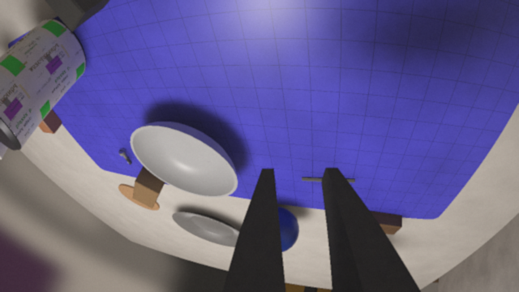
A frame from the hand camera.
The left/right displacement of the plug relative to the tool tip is 32.8 cm to the left.
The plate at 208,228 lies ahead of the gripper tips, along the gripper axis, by 14.6 cm.
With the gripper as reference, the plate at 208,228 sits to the left.
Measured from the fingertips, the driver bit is 14.4 cm away.
